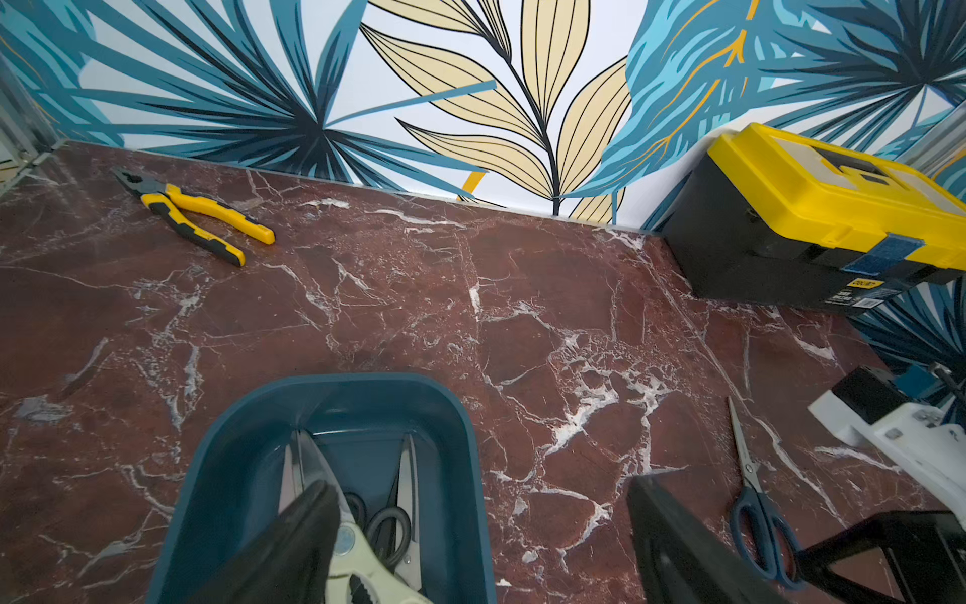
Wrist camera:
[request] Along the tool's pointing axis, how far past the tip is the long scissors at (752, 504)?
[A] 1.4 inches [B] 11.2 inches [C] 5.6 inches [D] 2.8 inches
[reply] C
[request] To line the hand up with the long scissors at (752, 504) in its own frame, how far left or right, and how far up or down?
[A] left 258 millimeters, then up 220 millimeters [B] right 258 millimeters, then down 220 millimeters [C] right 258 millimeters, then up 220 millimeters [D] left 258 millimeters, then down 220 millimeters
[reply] B
